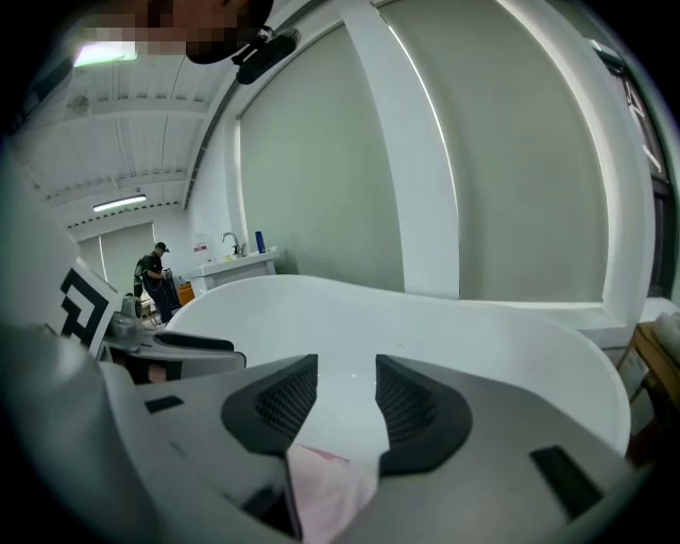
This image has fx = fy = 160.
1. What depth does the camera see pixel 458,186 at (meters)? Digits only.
0.52
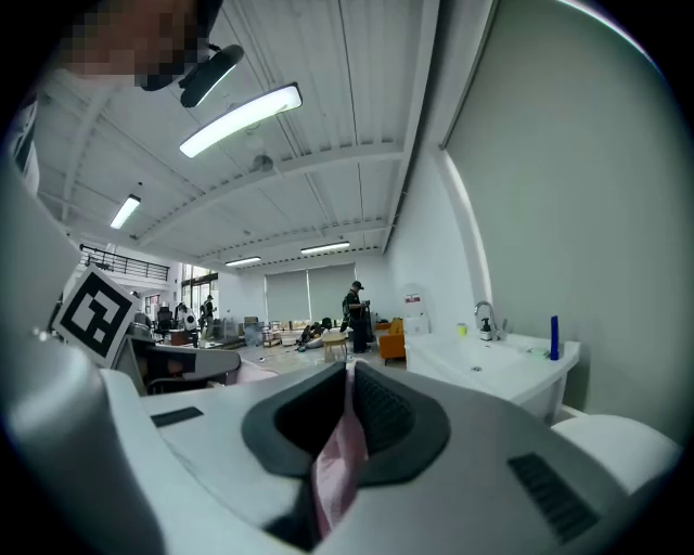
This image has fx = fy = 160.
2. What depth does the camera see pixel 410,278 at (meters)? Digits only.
2.87
